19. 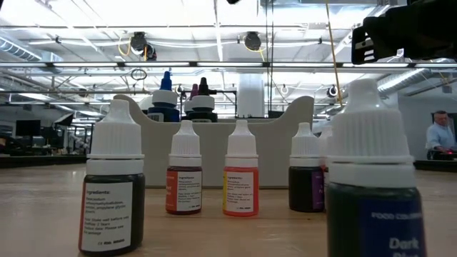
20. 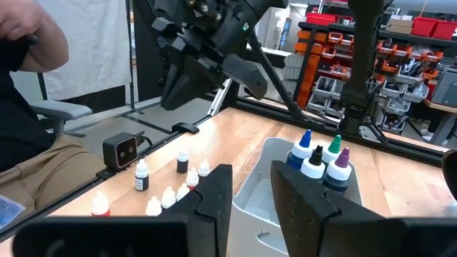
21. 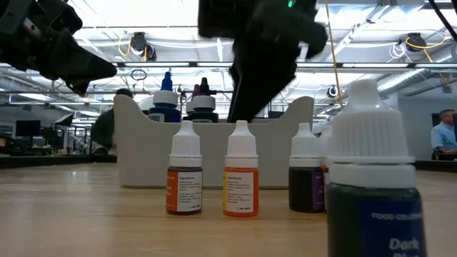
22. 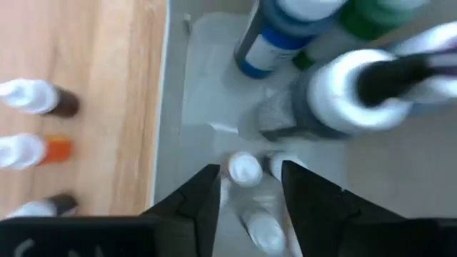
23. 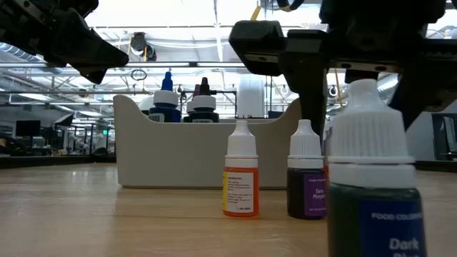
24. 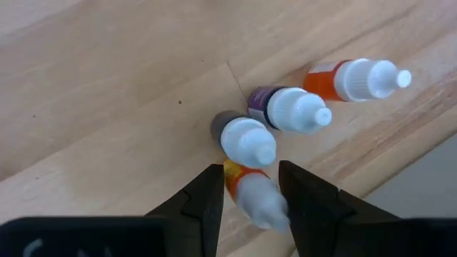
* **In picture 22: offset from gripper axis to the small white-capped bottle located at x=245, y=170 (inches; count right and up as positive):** [-0.1, -0.4]
